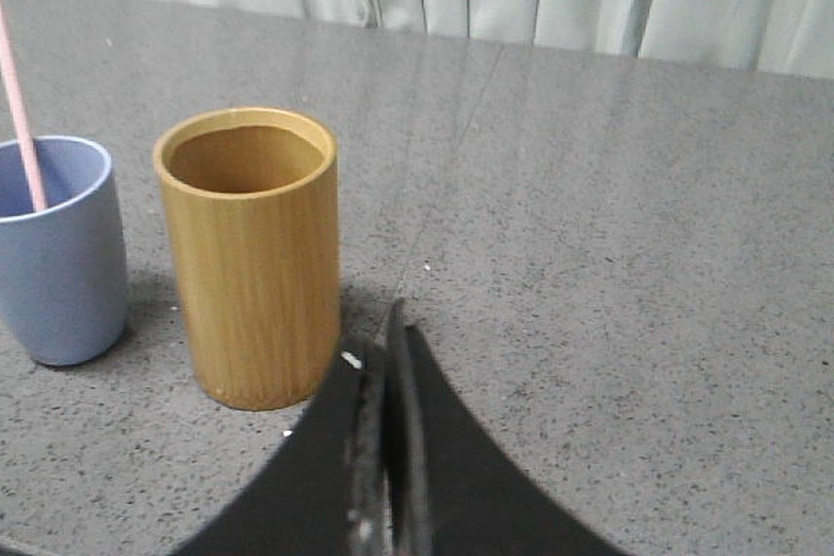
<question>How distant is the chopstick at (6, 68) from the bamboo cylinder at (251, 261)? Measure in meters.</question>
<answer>Roughly 0.173 meters</answer>
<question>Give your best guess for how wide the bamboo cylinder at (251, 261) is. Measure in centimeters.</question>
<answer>Roughly 7.7 centimeters</answer>
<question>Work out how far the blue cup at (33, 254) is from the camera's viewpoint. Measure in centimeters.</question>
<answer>Roughly 32.8 centimeters</answer>
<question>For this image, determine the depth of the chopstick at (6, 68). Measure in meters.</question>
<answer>Roughly 0.365 meters</answer>
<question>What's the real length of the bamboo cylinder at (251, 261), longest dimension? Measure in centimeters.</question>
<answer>Roughly 15.2 centimeters</answer>
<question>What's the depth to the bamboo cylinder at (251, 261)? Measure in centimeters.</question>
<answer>Roughly 30.7 centimeters</answer>
